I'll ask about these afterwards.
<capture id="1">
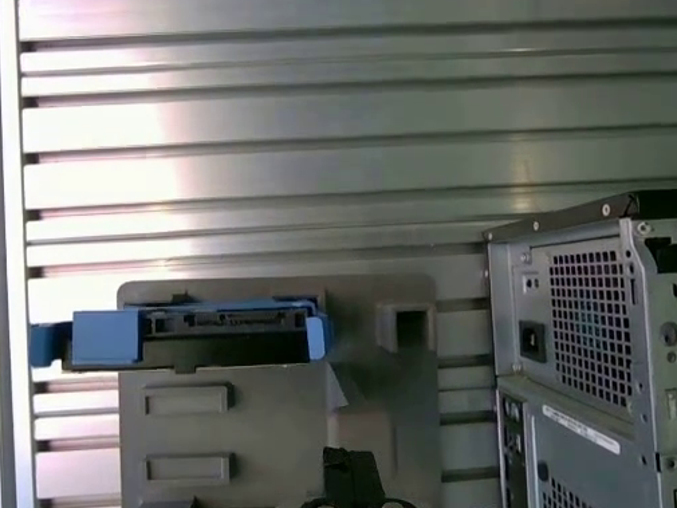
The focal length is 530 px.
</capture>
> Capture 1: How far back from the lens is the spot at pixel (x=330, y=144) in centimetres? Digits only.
37.5
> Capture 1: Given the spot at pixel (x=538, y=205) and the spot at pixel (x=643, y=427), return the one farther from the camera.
spot at pixel (x=538, y=205)
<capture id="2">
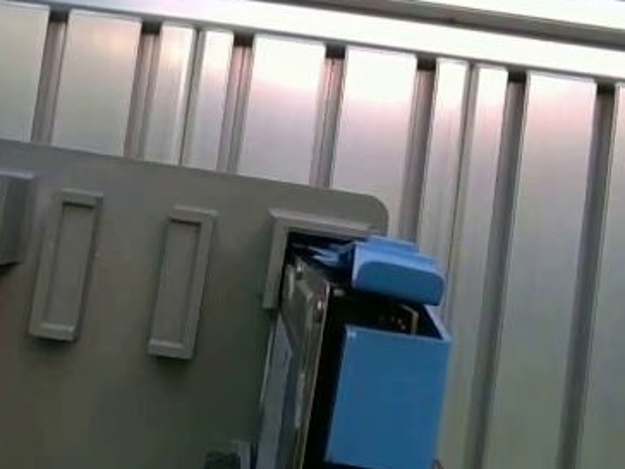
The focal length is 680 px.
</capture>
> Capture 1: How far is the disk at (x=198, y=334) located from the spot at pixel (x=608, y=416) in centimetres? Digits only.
19.5
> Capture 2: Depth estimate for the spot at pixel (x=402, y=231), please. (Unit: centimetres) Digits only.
28.9
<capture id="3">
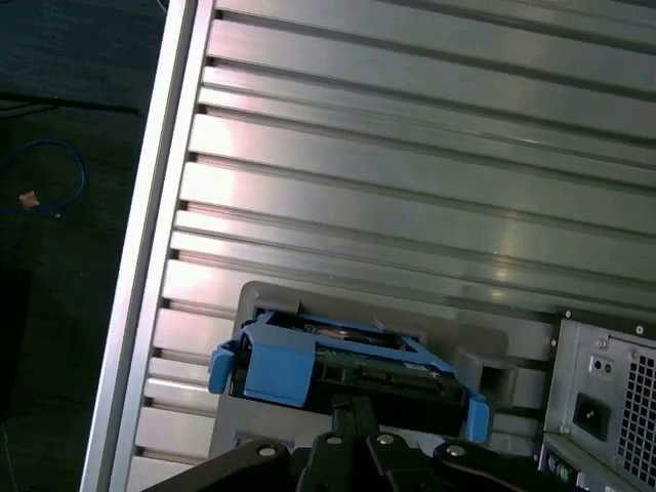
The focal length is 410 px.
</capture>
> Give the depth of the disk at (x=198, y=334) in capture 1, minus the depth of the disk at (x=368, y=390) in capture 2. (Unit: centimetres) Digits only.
8.3
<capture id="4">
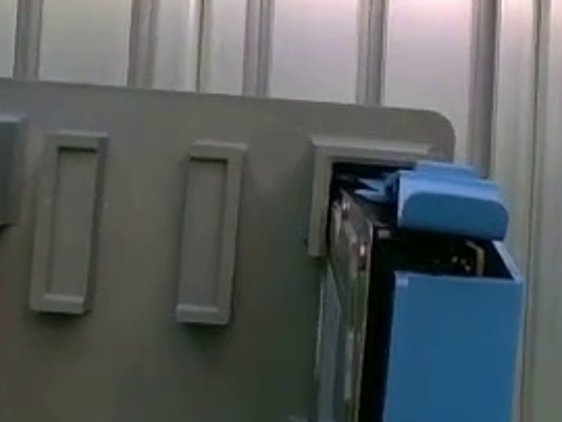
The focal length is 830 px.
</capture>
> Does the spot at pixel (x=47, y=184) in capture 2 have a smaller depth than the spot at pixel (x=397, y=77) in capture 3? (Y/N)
Y.
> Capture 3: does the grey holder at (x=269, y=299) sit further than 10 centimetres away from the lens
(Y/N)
Y.
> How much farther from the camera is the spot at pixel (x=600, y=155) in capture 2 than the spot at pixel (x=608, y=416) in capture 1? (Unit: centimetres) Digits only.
4.3
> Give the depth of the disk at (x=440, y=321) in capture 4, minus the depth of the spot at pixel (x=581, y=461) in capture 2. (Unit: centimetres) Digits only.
-17.6
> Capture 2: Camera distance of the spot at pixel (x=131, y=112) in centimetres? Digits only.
28.0
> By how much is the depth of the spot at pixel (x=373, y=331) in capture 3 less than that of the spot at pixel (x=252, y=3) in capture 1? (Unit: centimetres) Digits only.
8.8
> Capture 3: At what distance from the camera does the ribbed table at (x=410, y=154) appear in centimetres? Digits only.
32.9
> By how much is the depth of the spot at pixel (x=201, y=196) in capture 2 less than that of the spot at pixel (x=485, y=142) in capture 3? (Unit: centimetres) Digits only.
6.0
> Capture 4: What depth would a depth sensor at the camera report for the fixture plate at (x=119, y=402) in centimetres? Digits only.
28.4
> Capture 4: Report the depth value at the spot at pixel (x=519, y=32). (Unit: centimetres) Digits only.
27.8
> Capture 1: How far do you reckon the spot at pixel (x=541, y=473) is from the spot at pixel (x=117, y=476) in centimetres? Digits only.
27.2
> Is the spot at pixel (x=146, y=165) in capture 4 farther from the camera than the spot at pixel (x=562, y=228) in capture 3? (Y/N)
N.
